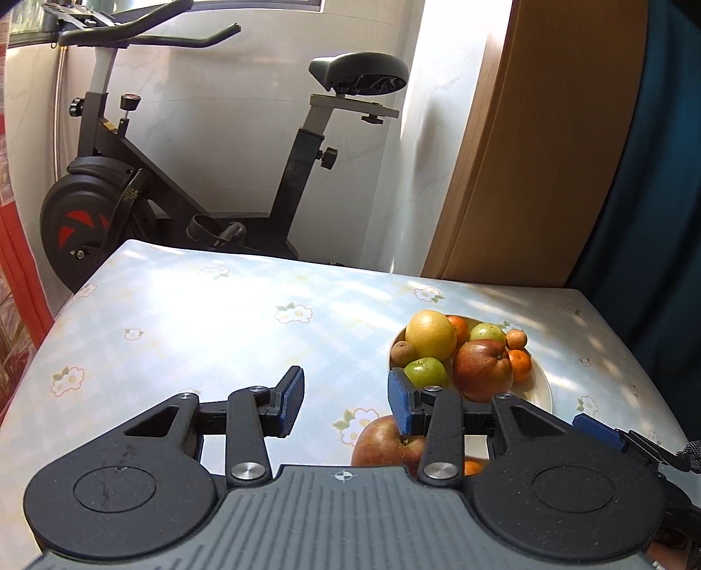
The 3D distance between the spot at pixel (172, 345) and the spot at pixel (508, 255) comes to 544 millimeters.
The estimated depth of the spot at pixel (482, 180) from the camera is 449 millimeters.
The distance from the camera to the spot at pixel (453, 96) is 504 millimeters.
